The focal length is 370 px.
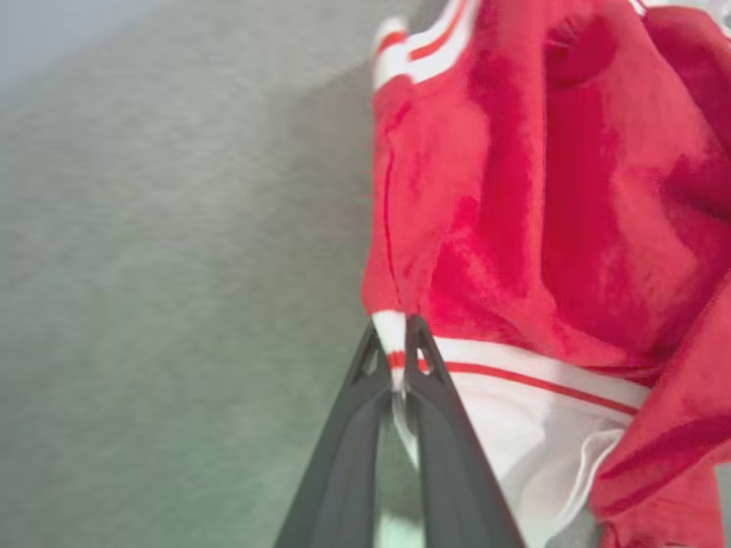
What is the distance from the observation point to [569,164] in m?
0.15

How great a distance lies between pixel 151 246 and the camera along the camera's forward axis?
0.537ft

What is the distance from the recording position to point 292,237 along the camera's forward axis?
0.17 metres

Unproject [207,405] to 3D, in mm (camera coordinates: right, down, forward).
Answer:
(-63, 52, 156)

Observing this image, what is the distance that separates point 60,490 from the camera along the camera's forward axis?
14.4cm

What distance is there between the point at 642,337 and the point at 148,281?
208mm

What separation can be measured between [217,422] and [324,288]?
0.07 meters

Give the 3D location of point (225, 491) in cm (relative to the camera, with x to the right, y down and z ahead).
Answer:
(-5.4, 8.4, 15.1)

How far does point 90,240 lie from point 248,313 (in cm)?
6.8

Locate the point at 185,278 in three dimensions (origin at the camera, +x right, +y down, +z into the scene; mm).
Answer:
(-75, 2, 165)

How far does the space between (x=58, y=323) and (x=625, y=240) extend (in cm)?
22.9

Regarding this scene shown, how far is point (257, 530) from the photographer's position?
15.0cm

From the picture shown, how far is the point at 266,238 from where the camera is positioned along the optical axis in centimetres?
17.3

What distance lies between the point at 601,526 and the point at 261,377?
0.17m

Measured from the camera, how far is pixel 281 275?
0.561 ft

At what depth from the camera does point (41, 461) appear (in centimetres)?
14.5

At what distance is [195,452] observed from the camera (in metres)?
0.15

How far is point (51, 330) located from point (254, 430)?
0.09m
